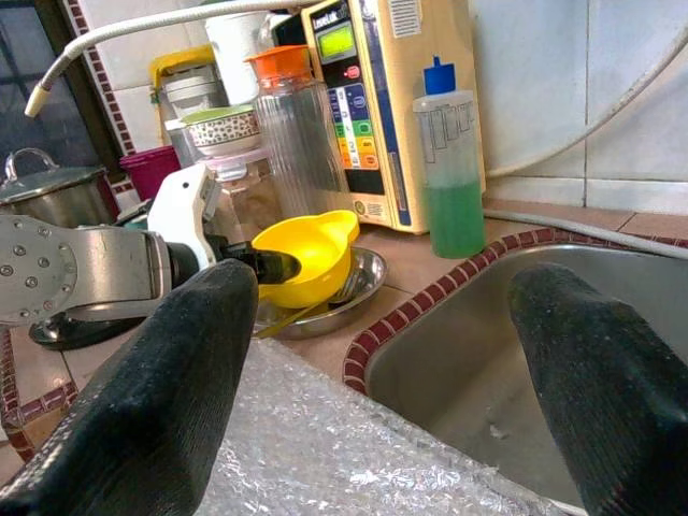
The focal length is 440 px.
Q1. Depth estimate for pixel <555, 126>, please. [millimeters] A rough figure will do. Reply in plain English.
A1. The depth is 513 mm.

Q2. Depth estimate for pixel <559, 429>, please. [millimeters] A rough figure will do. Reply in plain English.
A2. The depth is 80 mm.

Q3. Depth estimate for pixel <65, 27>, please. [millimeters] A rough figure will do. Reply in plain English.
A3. The depth is 803 mm.

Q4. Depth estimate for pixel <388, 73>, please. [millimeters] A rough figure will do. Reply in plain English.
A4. The depth is 443 mm.

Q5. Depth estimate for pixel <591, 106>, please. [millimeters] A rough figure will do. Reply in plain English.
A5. The depth is 477 mm.

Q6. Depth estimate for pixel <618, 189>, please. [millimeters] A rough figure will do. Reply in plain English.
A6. The depth is 487 mm.

